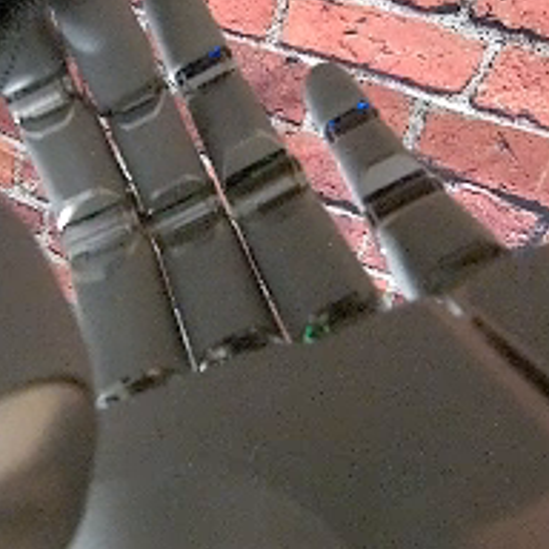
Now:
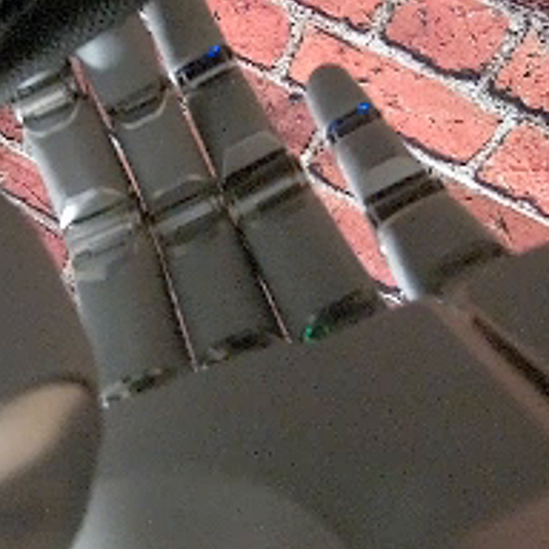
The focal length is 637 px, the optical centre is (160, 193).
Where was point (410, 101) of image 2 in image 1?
[398, 44]
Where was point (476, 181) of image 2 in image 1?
[472, 107]
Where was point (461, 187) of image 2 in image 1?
[460, 116]
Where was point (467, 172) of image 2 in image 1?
[462, 100]
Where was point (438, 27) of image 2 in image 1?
out of view
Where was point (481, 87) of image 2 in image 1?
[462, 17]
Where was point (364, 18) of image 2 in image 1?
out of view
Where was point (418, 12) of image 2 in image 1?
out of view
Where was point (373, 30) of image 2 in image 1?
out of view
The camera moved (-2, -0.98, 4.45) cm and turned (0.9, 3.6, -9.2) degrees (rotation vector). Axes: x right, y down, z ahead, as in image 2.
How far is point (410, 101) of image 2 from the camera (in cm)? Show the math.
Same point in image 1: (398, 44)
Lens distortion: small, but non-square pixels can throw off triangulation
Depth ≈ 56.1 cm
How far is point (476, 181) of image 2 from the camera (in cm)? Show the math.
Same point in image 1: (472, 107)
Lens distortion: small, but non-square pixels can throw off triangulation
Depth ≈ 56.5 cm
